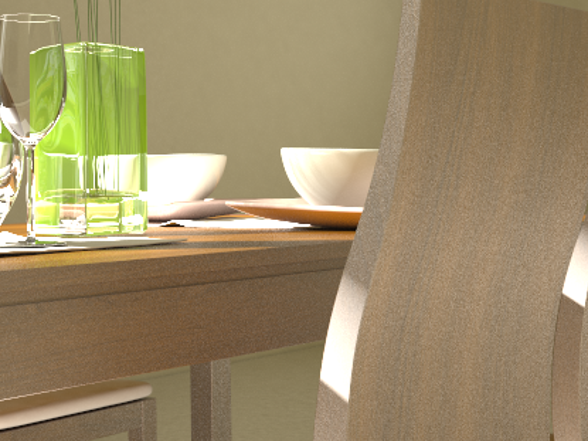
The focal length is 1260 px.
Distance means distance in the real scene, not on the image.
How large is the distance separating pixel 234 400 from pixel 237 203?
11.1 feet

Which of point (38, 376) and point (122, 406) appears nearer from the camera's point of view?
point (38, 376)

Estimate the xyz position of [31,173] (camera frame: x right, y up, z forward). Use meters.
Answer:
(-0.27, 0.05, 1.29)

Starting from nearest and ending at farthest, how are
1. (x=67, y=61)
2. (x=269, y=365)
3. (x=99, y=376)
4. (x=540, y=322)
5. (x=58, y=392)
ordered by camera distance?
1. (x=99, y=376)
2. (x=540, y=322)
3. (x=67, y=61)
4. (x=58, y=392)
5. (x=269, y=365)

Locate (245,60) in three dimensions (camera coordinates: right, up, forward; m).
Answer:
(-0.23, 0.78, 6.09)

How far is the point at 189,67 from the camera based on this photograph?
578cm

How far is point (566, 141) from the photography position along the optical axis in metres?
1.20

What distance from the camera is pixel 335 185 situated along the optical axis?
5.43 feet

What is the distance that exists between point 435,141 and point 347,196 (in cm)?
64

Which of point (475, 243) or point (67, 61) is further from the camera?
point (67, 61)

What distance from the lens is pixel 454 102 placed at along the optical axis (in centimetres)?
103

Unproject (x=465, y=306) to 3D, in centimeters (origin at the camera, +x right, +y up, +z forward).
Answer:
(16, -8, 115)

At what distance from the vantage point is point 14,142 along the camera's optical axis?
1337 millimetres

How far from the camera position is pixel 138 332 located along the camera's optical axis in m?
1.13

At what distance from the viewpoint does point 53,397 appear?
231cm

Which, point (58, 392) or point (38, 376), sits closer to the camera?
point (38, 376)

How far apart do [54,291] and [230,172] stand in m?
4.96

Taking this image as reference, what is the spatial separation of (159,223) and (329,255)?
719mm

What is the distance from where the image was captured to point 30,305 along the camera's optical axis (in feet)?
3.40

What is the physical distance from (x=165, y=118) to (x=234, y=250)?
14.7ft

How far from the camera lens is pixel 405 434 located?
3.62 feet

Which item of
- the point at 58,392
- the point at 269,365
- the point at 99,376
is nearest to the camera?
the point at 99,376

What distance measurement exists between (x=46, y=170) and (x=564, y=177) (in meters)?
0.74
